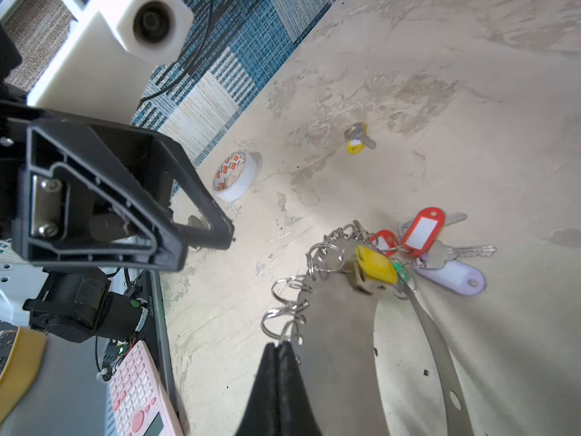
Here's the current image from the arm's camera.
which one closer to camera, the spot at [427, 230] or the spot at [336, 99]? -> The spot at [427, 230] is closer to the camera.
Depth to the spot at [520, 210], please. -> The camera is 19.6 cm from the spot at [520, 210].
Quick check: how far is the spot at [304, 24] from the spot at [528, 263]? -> Around 68.7 cm.
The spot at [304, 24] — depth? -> About 63.3 cm from the camera.
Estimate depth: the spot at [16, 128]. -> That's 9.7 cm.
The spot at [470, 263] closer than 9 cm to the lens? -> no
